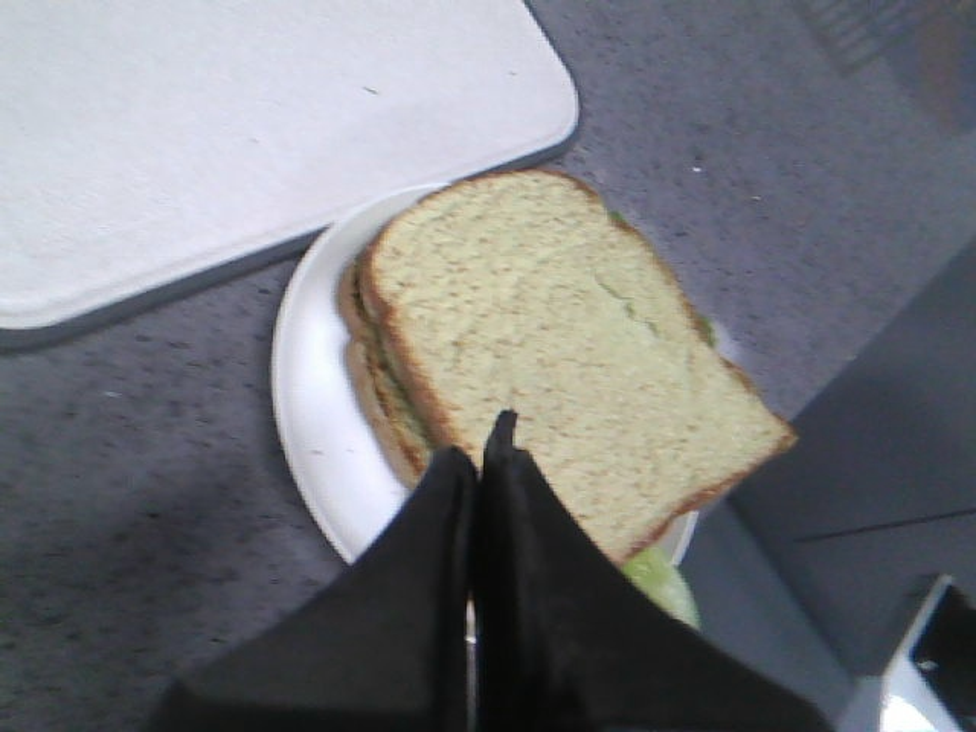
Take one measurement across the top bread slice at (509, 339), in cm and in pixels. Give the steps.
Real size ≈ 14.1 cm
Opposite edges: (410, 209), (658, 534)
Size in pixels = √((658 − 410)² + (534 − 209)²) = 409 px
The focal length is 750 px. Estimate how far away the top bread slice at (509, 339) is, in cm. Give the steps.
Distance from the camera = focal length × real size / size in pixels = 750 × 14.1 / 409 = 25.9 cm
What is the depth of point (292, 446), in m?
0.25
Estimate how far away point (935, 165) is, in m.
0.57
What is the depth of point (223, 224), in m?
0.28
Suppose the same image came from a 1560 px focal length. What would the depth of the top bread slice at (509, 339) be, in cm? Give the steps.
Distance from the camera = focal length × real size / size in pixels = 1560 × 14.1 / 409 = 53.8 cm
